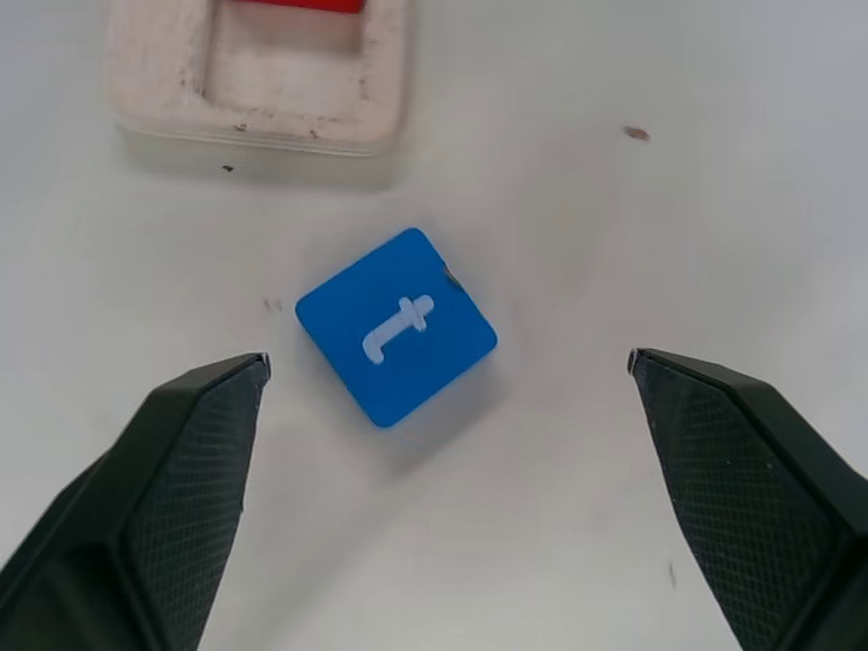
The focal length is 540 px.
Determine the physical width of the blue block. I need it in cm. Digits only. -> 3.3
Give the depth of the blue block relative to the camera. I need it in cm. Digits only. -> 11.7
